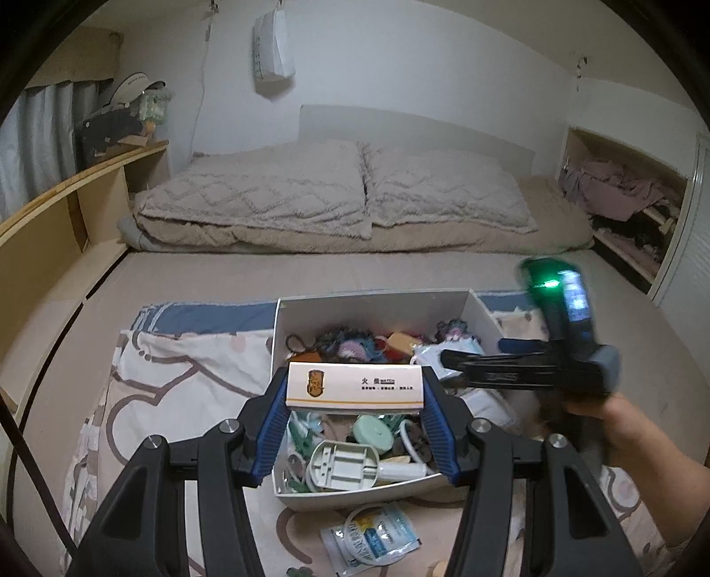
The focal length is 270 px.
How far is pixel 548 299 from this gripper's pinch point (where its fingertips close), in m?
0.15

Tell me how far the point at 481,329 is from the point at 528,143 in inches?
49.26

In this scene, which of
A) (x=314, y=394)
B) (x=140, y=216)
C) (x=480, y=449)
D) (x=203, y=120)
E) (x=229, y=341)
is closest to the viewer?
(x=480, y=449)

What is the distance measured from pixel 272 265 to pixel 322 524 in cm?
59.2

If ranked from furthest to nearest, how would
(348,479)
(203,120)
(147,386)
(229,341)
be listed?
(203,120)
(229,341)
(147,386)
(348,479)

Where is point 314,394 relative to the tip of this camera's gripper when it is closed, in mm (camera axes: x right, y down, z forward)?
(-14, 1, -29)

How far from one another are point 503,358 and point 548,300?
62 millimetres

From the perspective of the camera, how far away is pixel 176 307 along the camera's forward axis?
491 millimetres

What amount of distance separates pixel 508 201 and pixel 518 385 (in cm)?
92.9

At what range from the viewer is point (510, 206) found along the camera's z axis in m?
0.84

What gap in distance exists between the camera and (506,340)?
0.30m

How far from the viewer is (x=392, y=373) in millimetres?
109

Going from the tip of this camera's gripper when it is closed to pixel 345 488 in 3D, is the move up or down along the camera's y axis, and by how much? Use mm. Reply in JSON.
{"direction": "down", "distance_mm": 135}

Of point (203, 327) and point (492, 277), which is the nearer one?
point (203, 327)

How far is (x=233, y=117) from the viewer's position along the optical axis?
2.661 feet

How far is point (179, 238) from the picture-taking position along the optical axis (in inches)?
25.77

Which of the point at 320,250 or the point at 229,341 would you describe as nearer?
the point at 229,341

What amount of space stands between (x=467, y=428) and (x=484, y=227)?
35.83 inches

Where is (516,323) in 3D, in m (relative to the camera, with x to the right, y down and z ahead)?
(0.350, 0.045, 0.499)

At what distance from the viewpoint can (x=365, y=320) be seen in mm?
426

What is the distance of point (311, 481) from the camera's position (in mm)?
221

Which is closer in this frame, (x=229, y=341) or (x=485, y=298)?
(x=229, y=341)

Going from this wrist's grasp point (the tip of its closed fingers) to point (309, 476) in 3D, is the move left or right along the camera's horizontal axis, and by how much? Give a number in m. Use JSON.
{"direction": "left", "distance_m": 0.040}

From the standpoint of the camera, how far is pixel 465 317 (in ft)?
1.43

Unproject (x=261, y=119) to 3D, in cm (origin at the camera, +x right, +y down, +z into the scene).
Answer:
(-34.6, -70.5, 84.0)

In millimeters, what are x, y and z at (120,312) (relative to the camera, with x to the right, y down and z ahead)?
(-523, 22, 456)

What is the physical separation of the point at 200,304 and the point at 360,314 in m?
0.35
